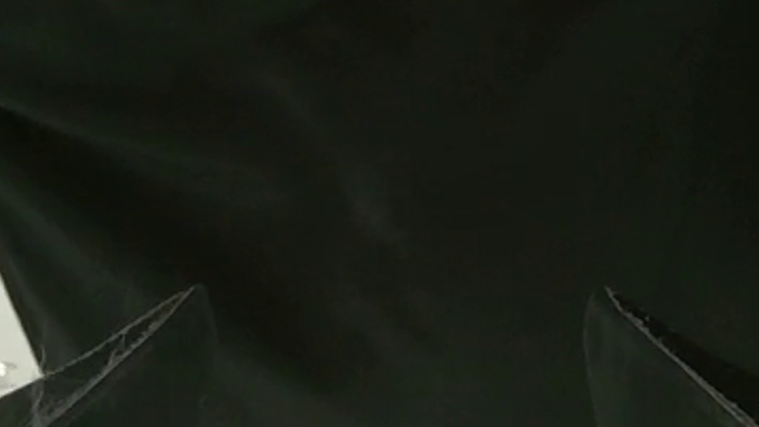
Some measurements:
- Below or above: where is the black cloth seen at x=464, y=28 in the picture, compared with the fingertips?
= above
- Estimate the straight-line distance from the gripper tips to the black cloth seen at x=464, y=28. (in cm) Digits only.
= 6.6
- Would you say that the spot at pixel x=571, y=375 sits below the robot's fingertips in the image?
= yes
